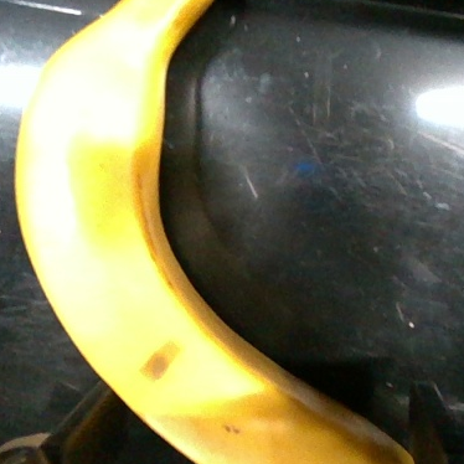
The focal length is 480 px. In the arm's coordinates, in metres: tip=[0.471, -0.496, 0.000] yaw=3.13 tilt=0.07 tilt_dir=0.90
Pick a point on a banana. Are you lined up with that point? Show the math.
Banana: pixel (257, 427)
Going straight down, the gripper lands at: (267, 409)
Error right in the picture ≈ 0.000 m
Error up in the picture ≈ 0.010 m (measured in the arm's xy plane; from this camera angle, the point appears below the landing spot)
Picture right, in the arm's axes = (cos(yaw), sin(yaw)) = (cos(3.13), sin(3.13)) = (-1.000, 0.012)
Picture up, in the arm's axes = (-sin(yaw), cos(yaw)) = (-0.012, -1.000)
Move = error right × picture right + error up × picture up = 0.000 × (-1.000, 0.012) + 0.010 × (-0.012, -1.000) = (0.000, -0.010) m
Goal = tip + move = (0.471, -0.496) + (0.000, -0.010) = (0.471, -0.506) m
Length of the move = √(0.000² + (-0.010)²) = 0.010 m
Lined up (within 0.02 m)? 0.010 < 0.02, so yes
